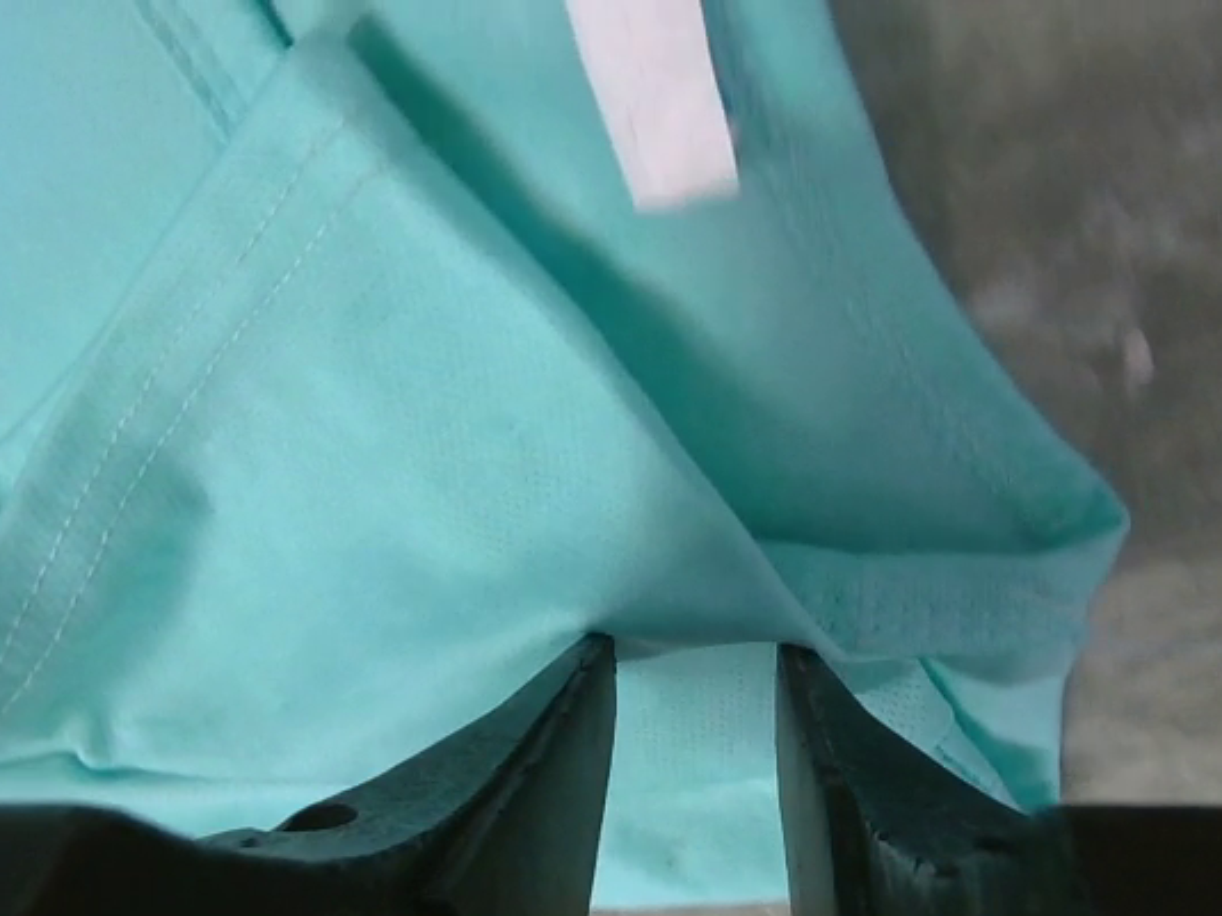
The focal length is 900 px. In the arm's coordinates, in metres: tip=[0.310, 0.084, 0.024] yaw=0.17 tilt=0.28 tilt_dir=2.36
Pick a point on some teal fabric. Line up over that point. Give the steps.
Teal fabric: pixel (364, 412)
Spot straight below the gripper: (696, 639)
Offset right in the image ≈ -0.052 m
Offset up in the image ≈ 0.037 m
Image right, in the arm's axes = (cos(yaw), sin(yaw)) = (cos(0.17), sin(0.17)) = (0.986, 0.169)
Image up, in the arm's axes = (-sin(yaw), cos(yaw)) = (-0.169, 0.986)
Move = offset right × image right + offset up × image up = -0.052 × (0.986, 0.169) + 0.037 × (-0.169, 0.986) = (-0.058, 0.028) m
Target = tip + move = (0.310, 0.084) + (-0.058, 0.028) = (0.252, 0.112) m
Distance to move = √((-0.058)² + 0.028²) = 0.064 m
Already lined up (within 0.02 m)? 0.064 ≥ 0.02, so no
